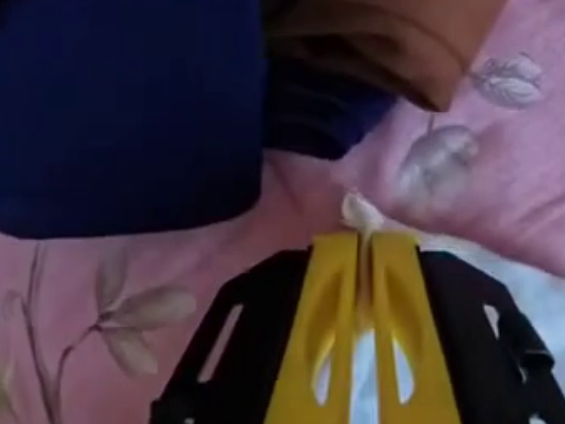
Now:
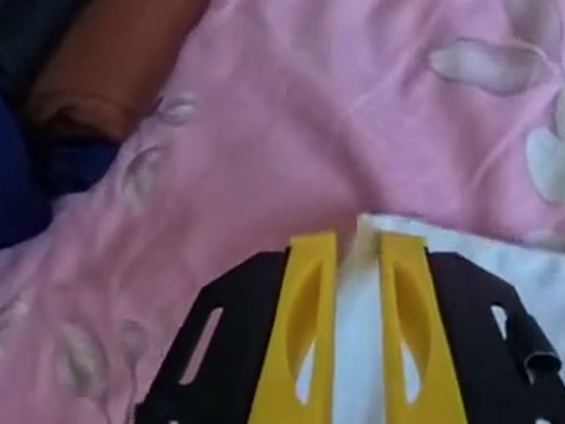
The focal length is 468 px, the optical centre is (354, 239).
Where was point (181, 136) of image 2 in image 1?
[516, 125]
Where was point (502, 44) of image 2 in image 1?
out of view
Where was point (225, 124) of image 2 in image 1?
out of view
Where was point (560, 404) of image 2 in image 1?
on the gripper
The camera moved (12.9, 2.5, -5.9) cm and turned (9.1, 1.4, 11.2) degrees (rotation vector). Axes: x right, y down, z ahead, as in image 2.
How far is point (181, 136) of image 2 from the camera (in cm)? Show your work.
Match in image 1: (516, 125)
Lens distortion: too large to triangulate
Depth ≈ 21.2 cm
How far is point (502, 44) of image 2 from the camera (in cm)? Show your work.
Match in image 1: out of view, so can't triangulate
Depth ≈ 16.8 cm
